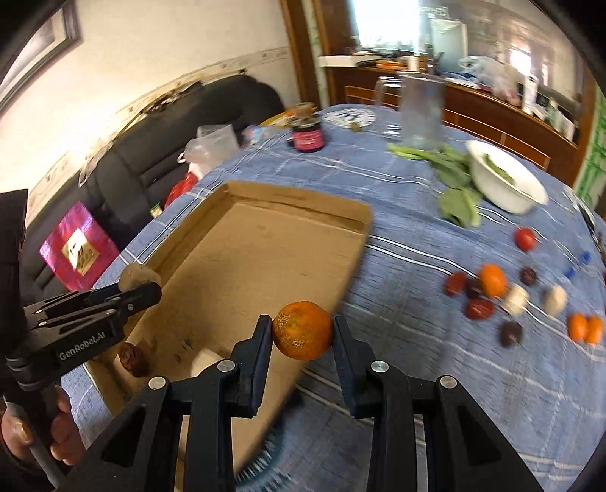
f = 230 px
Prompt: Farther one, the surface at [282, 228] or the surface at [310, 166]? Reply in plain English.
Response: My answer is the surface at [310, 166].

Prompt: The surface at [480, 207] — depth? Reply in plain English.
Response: The camera is 247 millimeters from the surface at [480, 207].

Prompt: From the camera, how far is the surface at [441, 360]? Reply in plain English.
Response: Close to 154 millimeters.

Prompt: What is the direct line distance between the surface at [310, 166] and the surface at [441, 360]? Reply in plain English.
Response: Looks like 325 millimeters.

